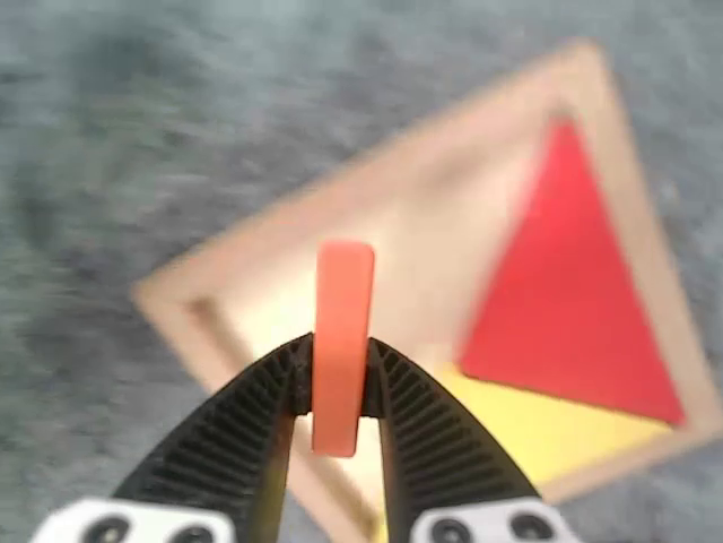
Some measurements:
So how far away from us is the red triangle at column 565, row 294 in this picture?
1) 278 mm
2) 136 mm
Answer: 2)
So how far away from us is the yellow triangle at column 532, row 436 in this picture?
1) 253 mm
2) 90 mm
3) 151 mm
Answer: 3)
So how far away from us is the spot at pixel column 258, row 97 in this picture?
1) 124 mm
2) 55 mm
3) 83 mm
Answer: 1)
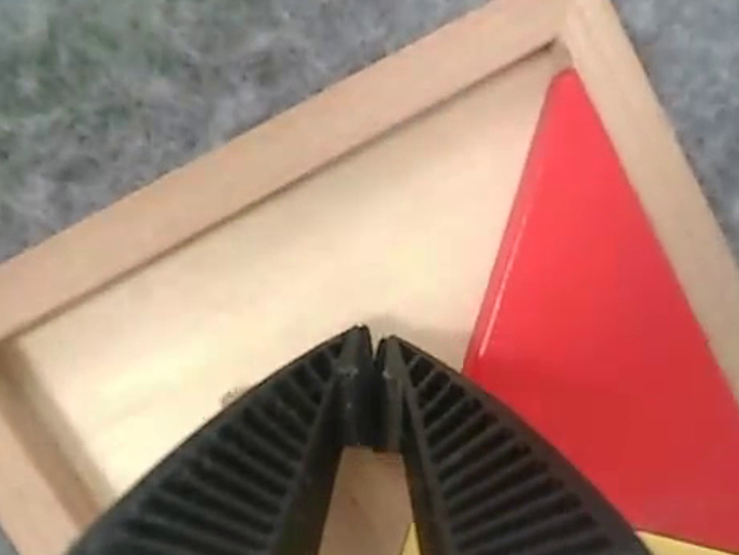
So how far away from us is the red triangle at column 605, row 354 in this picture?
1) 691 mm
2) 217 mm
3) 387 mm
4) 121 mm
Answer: 4)
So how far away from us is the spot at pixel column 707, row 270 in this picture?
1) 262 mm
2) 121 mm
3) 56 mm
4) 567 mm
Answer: 2)
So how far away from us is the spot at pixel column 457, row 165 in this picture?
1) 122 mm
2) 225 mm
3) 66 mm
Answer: 1)
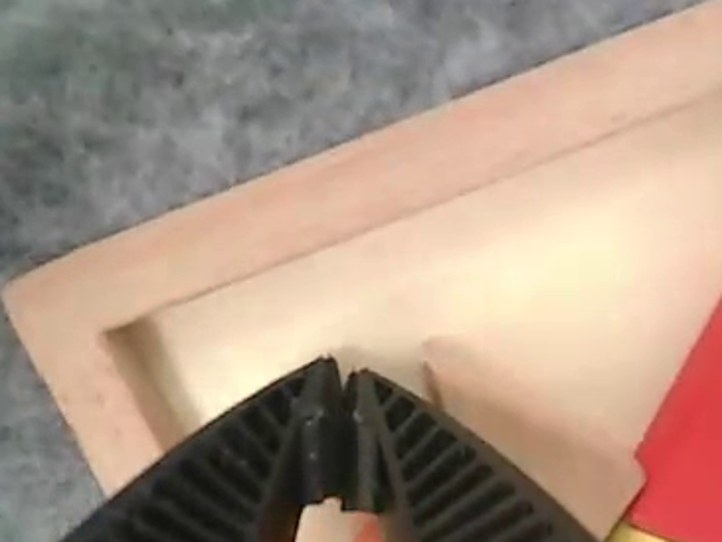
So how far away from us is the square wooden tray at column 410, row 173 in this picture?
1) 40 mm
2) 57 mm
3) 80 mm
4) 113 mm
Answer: 4)
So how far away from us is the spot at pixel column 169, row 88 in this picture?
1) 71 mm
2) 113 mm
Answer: 2)
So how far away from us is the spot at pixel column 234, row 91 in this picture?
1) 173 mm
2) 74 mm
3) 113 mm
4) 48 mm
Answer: 3)
